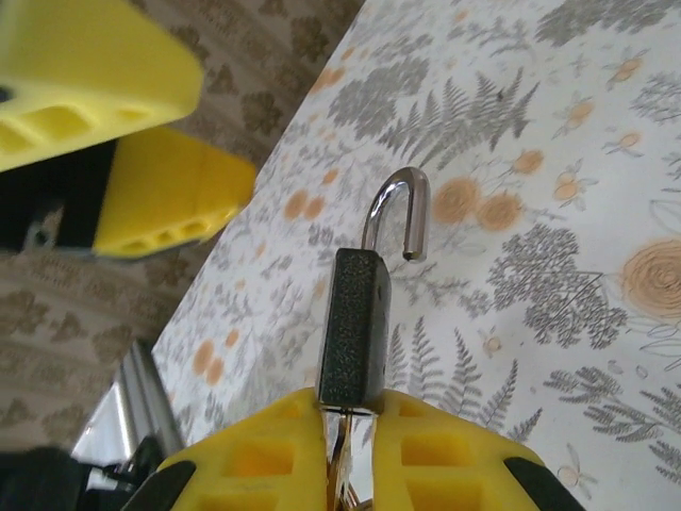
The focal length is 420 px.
Q: Estimate, in the real 3D scene, the distance from the point at column 103, row 120 to the point at column 106, row 332.
A: Best guess: 24.9 inches.
Q: Quick one: depth of the point at column 345, row 17?
A: Maybe 26.9 inches.
Q: ok so the point at column 106, row 332 and the point at column 463, row 52, which one is further away from the camera in this shot
A: The point at column 106, row 332, by depth.
Q: Measure how far the point at column 463, row 52 and the point at column 326, row 205 are from each other.
A: Roughly 7.7 inches.
Q: If you measured straight from the point at column 568, row 114 to the point at column 345, row 17 with a ruler, what would you get?
A: Best guess: 20.8 inches.
Q: Looking at this photo, what's the depth of the point at column 568, row 114?
A: 10.8 inches or so.
Q: For this image, determine the depth of the point at column 326, row 205.
A: I'd estimate 17.0 inches.
Q: What's the camera depth reading for the point at column 103, row 120?
A: About 3.6 inches.
